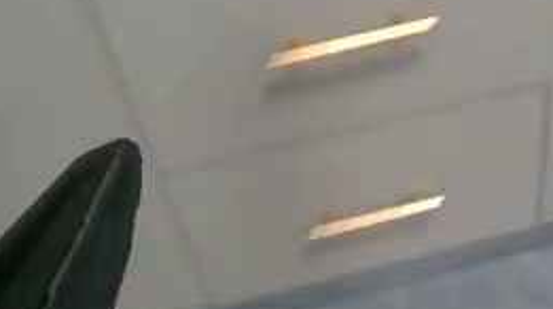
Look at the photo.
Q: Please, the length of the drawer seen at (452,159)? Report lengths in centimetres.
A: approx. 41.0 cm
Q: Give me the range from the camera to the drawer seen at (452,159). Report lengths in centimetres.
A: approx. 78.7 cm
